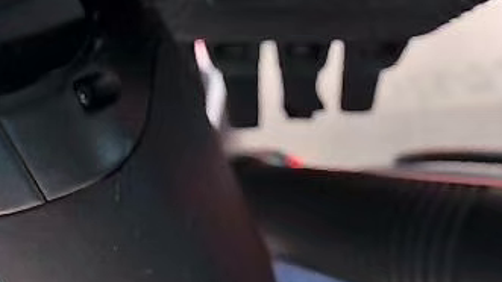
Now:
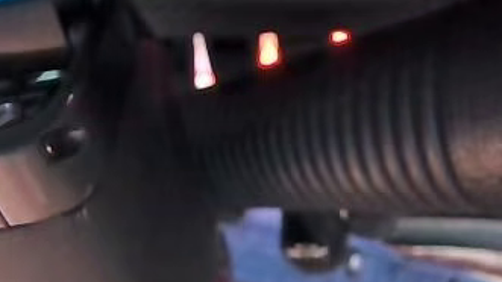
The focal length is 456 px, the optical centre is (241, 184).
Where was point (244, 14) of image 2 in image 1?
on the gripper
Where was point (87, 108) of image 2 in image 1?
on the gripper
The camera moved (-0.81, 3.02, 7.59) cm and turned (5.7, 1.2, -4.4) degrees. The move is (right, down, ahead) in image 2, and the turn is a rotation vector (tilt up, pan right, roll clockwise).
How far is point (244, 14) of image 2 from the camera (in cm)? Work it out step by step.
Same point in image 1: it moves with the camera, so can't triangulate
Depth by eye ~ 7.0 cm
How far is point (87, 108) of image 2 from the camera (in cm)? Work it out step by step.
Same point in image 1: it moves with the camera, so can't triangulate
Depth by eye ~ 6.0 cm
